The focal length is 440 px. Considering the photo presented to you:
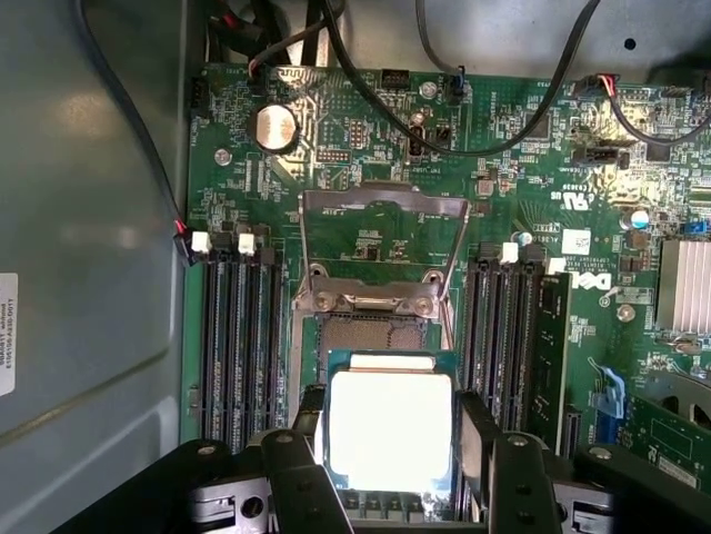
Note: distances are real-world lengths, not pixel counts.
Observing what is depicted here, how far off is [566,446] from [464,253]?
10.1 centimetres

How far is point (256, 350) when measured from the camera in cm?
20.7

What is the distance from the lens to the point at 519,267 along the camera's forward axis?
196mm

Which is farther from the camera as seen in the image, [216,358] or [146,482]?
[216,358]

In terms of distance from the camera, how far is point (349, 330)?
206 millimetres

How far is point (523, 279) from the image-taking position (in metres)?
0.201

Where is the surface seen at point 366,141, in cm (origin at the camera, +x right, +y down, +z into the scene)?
(0.5, -6.1, 20.5)

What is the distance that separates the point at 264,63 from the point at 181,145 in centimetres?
5.4

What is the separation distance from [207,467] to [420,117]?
6.30 inches

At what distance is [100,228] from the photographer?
0.143 meters

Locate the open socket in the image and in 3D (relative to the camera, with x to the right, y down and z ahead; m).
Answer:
(372, 334), at (0.008, 0.029, 0.206)

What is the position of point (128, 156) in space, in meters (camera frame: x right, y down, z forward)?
(-0.082, -0.042, 0.158)

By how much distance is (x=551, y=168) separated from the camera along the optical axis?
0.670 ft

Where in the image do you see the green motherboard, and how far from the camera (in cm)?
(507, 206), 20.5 cm

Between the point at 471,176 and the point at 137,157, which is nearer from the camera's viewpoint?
the point at 137,157

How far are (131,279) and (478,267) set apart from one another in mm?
143

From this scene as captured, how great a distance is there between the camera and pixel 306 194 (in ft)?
0.504

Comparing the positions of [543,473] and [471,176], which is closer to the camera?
[543,473]

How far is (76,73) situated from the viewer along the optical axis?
126 mm
